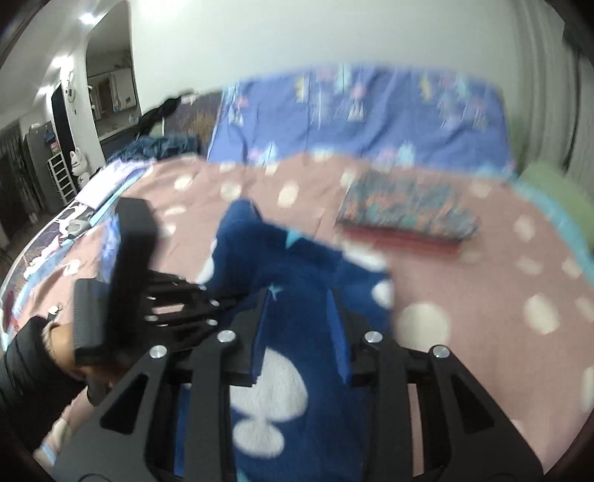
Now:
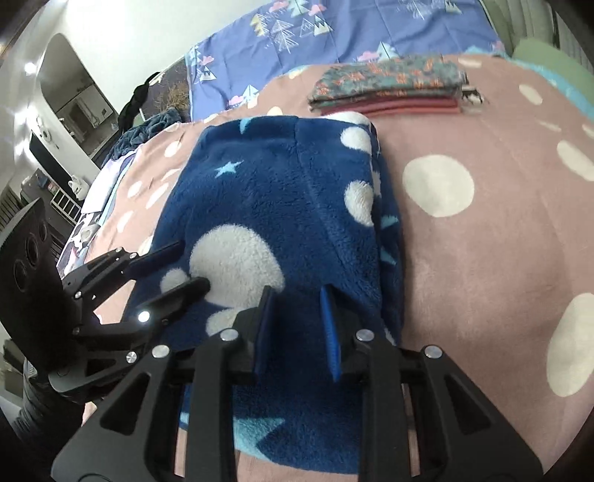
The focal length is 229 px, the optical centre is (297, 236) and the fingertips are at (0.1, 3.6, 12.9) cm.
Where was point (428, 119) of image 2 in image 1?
[430, 263]
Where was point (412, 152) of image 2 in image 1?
[411, 296]
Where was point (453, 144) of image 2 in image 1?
[445, 291]
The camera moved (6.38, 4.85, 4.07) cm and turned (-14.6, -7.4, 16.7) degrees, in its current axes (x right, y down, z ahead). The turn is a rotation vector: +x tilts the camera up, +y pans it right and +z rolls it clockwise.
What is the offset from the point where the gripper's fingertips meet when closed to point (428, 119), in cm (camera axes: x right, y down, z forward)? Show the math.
Same point in image 1: (430, 263)
Lens distortion: too large to triangulate
Depth ≈ 21.9 cm
Right of the camera ≈ 16.0 cm
Down from the camera ≈ -14.2 cm
Offset = (right, down, depth) - fingertips = (16.0, -14.2, 21.9) - (0.1, 3.6, 12.9) = (15.9, -17.8, 9.0) cm
Would closing now pinch that exact spot? no
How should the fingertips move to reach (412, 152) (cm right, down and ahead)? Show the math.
Same point in image 1: (411, 296)
Lens distortion: too large to triangulate
Depth ≈ 19.3 cm
Right of the camera ≈ 11.3 cm
Down from the camera ≈ -8.2 cm
Offset = (right, down, depth) - fingertips = (11.3, -8.2, 19.3) - (0.1, 3.6, 12.9) = (11.2, -11.8, 6.4) cm
Would closing now pinch that exact spot? no
